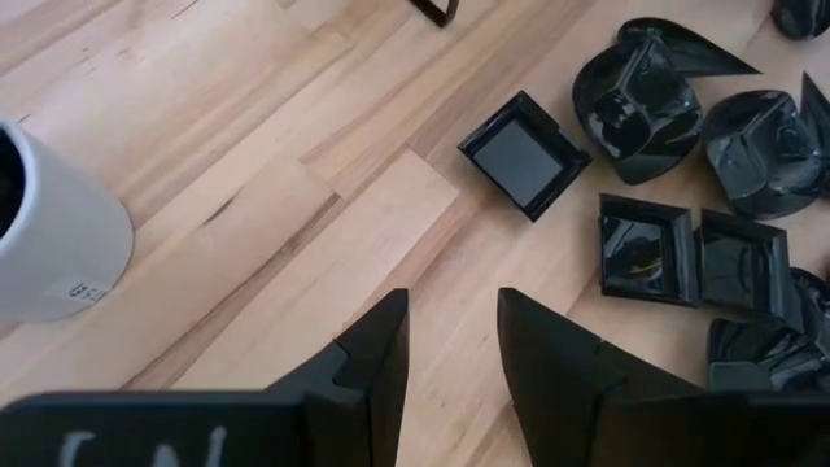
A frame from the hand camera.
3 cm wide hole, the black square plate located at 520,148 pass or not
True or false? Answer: false
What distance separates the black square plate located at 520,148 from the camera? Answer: 25.6 cm
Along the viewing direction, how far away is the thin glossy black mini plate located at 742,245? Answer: 26.4 cm
